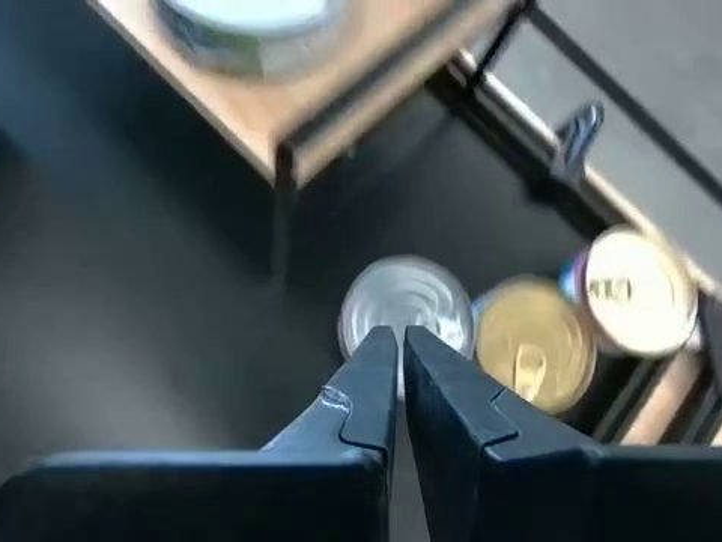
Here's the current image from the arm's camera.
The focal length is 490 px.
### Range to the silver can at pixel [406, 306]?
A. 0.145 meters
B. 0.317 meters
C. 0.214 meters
B

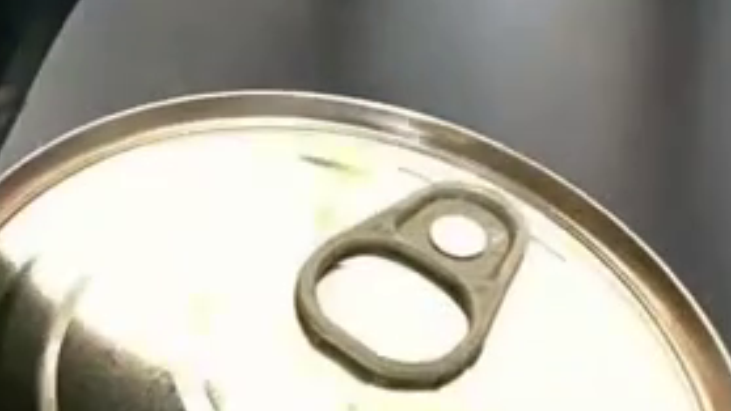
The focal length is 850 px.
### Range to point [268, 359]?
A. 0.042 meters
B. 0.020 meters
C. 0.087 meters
C

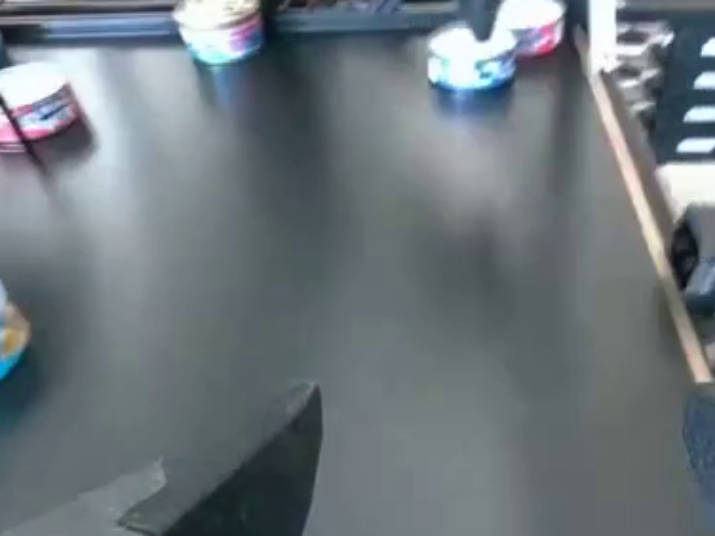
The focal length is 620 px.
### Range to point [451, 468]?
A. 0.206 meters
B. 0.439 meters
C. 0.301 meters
C

